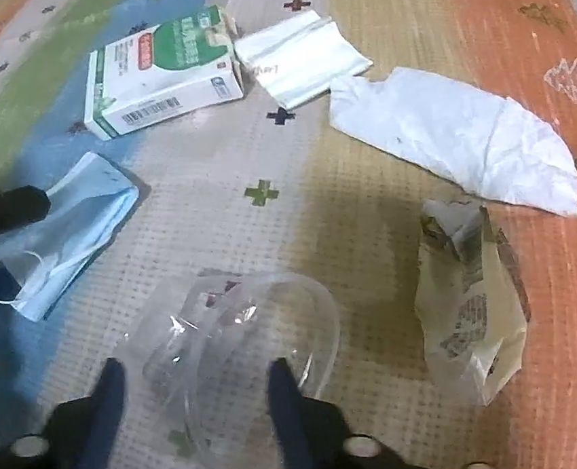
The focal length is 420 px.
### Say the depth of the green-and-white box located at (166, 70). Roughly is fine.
23cm

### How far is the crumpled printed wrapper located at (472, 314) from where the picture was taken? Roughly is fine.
14cm

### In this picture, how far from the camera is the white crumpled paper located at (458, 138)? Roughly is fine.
19cm

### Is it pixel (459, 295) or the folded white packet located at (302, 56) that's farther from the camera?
The folded white packet located at (302, 56)

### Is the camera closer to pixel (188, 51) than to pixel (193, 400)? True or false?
False

